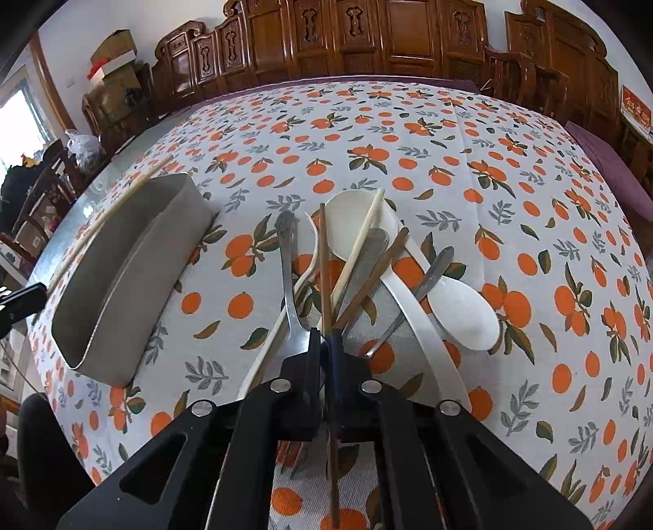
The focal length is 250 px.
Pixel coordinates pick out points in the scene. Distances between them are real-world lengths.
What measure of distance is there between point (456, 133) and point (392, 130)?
0.091 metres

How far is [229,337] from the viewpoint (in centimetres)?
16.4

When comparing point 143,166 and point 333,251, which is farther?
point 143,166

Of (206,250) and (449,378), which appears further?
(206,250)

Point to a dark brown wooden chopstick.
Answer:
[323,261]

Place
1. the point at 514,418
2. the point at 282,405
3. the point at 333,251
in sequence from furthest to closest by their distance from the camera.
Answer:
the point at 333,251
the point at 514,418
the point at 282,405

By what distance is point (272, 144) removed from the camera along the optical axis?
12.23 inches

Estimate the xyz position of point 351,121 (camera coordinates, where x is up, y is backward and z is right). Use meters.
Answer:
(0.225, -0.316, 0.038)

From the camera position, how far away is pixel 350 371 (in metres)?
0.091

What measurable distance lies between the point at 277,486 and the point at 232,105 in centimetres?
71.7

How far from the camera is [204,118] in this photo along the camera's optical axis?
0.499m

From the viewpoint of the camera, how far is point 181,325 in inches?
6.89

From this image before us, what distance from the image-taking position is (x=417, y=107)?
329mm

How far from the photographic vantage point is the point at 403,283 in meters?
0.153

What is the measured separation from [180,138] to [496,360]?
0.668 metres

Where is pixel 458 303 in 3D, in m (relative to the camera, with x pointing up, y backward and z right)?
(-0.017, -0.141, 0.083)

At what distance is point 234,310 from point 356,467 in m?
0.134

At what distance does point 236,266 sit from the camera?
198 millimetres
